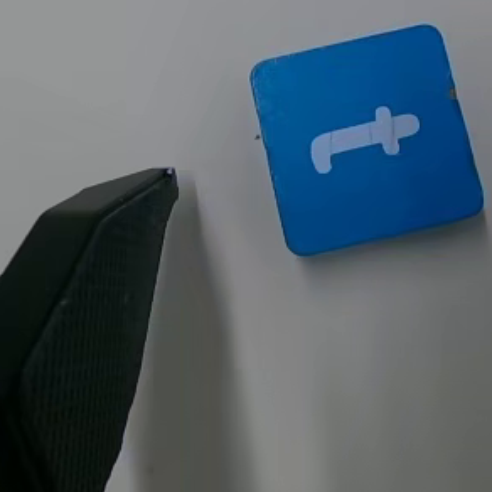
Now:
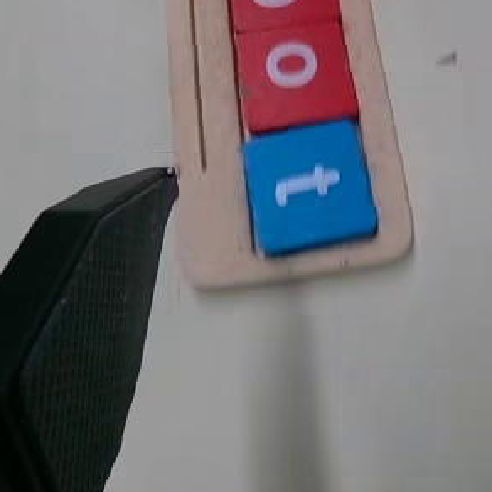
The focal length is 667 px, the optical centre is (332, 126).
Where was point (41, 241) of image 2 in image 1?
on the gripper
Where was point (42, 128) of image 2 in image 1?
out of view
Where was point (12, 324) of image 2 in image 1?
on the gripper
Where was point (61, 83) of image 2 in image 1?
out of view
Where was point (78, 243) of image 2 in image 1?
on the gripper
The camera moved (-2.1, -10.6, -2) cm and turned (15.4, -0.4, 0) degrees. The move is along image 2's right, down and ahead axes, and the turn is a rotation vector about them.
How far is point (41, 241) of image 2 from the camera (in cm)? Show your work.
In image 1: it moves with the camera, so can't triangulate
Estimated depth ≈ 7.2 cm
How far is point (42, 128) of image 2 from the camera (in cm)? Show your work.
In image 1: out of view, so can't triangulate
Estimated depth ≈ 19.9 cm
